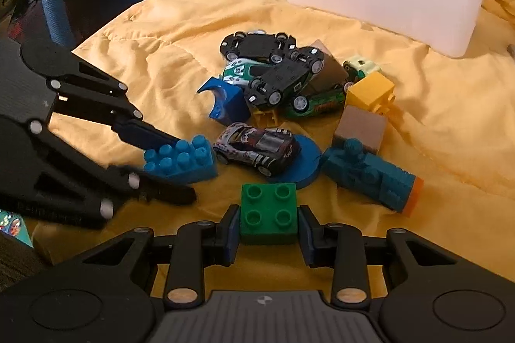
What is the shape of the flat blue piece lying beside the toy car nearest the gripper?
Round, like a disc
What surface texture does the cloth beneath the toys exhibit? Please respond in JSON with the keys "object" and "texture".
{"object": "cloth", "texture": "wrinkled"}
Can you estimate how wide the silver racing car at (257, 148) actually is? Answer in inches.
1.0 inches
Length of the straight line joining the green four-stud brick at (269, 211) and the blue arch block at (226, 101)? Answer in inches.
3.6 inches
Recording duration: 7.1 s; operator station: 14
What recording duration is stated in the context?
7.1 s
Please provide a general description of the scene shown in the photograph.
A black gripper is positioned over a wrinkled cloth on which a collection of toys is spread. The toys include several small cars and a number of coloured building pieces. A second black mechanical arm or gripper extends in from the left, and part of a pale container is visible at the top.
